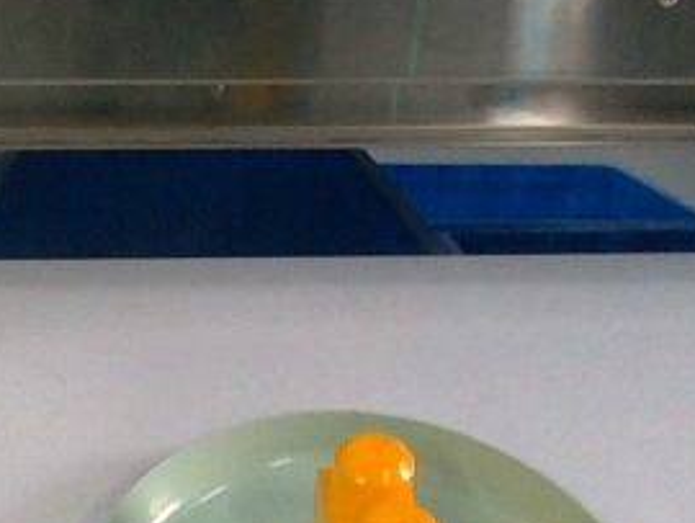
Input: What depth does the camera see point (258, 408) at (cm)?
Output: About 44.4 cm.
Input: Camera-to-point (446, 495) range (cm)?
Output: 39.8 cm, roughly.
Input: depth from camera for point (235, 436)
(in cm)
Output: I'd estimate 39.5 cm.
Input: For this photo, is point (230, 310) or point (6, 176) closer to the camera?
Output: That's point (230, 310).
Input: Say the depth of point (279, 392). (in cm)
Output: Approximately 45.5 cm.
Input: What's the distance to point (655, 338) from the camera position (cm)?
Output: Looks like 52.8 cm.
